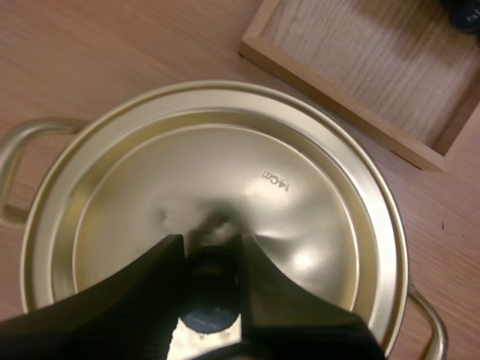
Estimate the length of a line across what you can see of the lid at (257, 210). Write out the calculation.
Real size ≈ 17.2 cm
Edge pixels: (42, 184), (401, 229)
Apparent size = √((401 − 42)² + (229 − 184)²) = 362 px
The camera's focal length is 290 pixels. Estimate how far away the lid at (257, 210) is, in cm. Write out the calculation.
Depth = focal length × real size ÷ apparent size = 290 × 17.2 ÷ 362 = 13.8 cm
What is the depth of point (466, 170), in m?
0.215
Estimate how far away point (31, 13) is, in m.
0.196
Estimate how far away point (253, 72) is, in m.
0.204
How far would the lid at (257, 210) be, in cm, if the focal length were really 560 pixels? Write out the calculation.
Depth = focal length × real size ÷ apparent size = 560 × 17.2 ÷ 362 = 26.6 cm
